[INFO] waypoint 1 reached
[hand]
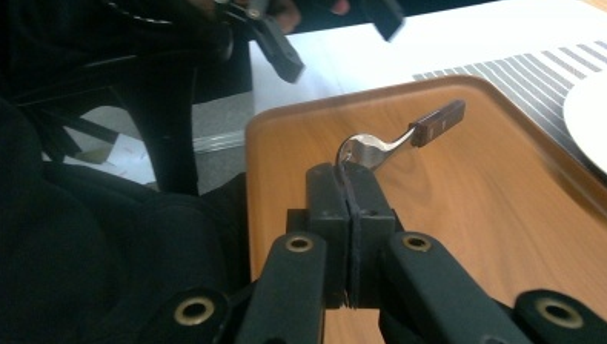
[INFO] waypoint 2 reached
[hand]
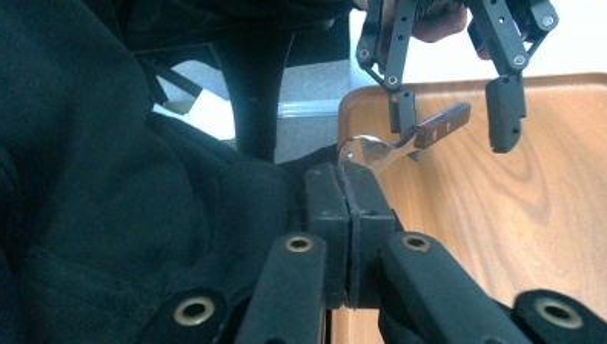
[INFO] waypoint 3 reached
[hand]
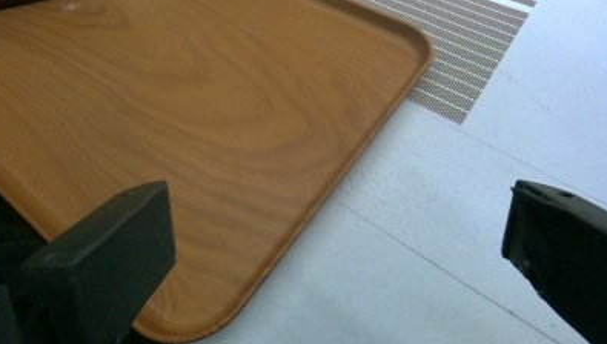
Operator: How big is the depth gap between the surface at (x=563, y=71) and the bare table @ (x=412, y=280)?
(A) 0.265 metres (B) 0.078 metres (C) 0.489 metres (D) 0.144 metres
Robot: B
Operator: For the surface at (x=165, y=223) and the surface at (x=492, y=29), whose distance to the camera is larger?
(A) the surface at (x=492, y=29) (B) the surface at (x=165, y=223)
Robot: A
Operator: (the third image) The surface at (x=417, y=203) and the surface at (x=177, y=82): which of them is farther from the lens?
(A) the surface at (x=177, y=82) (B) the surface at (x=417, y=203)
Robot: A
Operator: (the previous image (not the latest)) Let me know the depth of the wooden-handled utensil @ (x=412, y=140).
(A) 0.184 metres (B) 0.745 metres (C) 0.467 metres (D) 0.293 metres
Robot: A
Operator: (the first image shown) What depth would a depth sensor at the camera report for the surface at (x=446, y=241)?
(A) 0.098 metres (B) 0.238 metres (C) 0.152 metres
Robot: B
